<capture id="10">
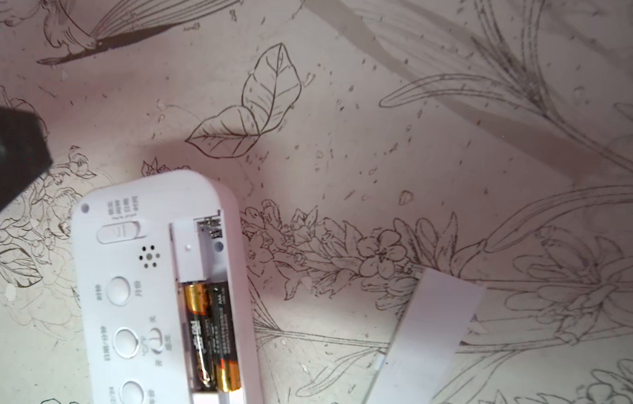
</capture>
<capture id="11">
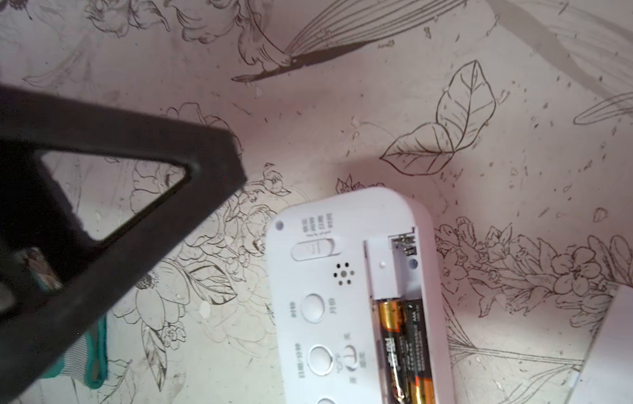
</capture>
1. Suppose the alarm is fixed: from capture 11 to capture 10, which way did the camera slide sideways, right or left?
right
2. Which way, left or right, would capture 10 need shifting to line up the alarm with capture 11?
right
